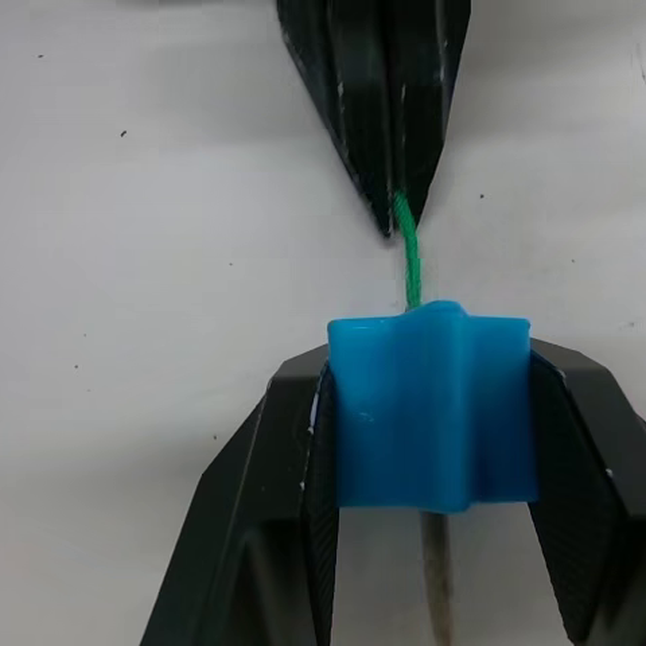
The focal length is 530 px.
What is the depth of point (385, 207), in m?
0.099
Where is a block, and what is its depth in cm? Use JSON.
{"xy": [432, 411], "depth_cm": 7.6}
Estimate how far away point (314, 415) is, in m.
0.070
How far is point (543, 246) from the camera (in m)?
0.110
